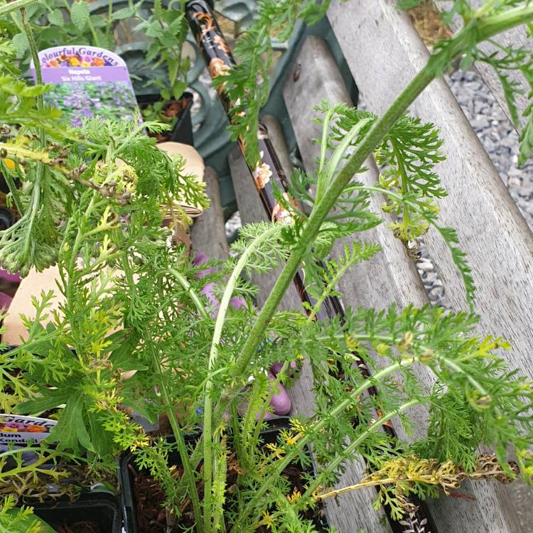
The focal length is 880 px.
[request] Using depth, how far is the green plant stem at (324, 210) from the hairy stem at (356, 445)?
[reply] About 16.7 cm
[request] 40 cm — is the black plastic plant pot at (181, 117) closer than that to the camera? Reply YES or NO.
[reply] NO
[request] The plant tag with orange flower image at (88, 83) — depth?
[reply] About 78.3 cm
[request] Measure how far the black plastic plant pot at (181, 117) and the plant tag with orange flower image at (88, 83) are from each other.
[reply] About 15.6 cm
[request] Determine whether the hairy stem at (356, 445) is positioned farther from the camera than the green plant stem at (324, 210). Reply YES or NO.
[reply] YES
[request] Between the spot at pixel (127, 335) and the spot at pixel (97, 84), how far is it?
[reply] About 29.7 cm
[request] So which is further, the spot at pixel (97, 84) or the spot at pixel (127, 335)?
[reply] The spot at pixel (97, 84)
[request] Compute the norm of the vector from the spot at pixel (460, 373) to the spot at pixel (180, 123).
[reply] About 52.3 cm
